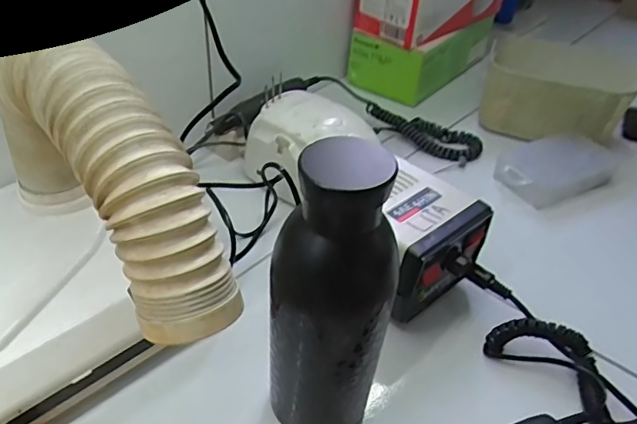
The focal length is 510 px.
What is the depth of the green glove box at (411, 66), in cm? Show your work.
Edges: (347, 66), (485, 54)
True size ≈ 20.5 cm
Size in pixels = √((485 - 347)² + (66 - 54)²) = 139 px
Distance = focal length · true size / size in pixels = 510 · 20.5 / 139 = 75.2 cm
